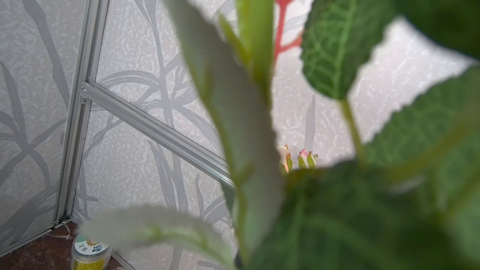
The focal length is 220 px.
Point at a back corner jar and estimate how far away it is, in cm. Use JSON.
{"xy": [88, 260], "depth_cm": 51.4}
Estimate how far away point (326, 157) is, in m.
0.420
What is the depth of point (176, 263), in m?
0.569
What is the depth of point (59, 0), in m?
0.492
